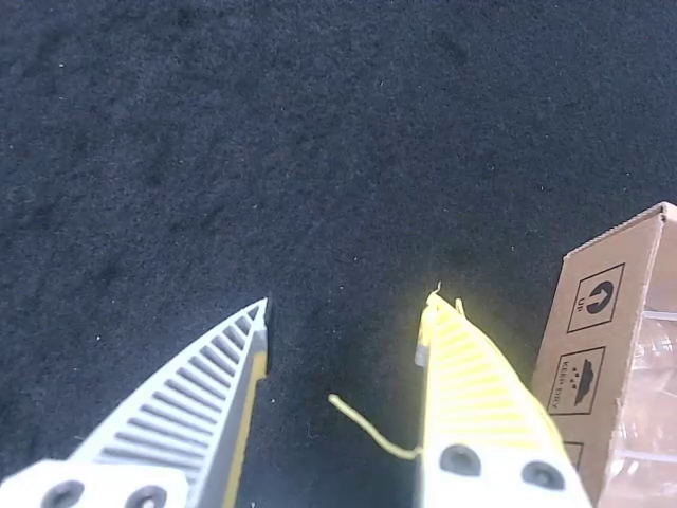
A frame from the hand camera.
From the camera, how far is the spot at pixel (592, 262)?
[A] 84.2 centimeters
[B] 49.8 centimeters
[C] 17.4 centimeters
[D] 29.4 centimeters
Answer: C
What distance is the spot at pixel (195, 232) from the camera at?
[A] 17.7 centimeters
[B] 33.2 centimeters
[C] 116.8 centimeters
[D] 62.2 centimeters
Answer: A
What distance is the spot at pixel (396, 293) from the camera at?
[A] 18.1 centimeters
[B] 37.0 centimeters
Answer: A
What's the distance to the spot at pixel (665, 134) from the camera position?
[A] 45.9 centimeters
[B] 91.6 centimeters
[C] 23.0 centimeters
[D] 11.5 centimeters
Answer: C
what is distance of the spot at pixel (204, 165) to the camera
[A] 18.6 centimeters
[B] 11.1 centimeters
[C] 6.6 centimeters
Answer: A
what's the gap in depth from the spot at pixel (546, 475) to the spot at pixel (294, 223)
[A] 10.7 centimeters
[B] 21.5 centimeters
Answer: A
